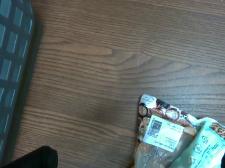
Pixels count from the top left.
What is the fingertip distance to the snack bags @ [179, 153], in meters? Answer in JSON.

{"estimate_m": 0.164}

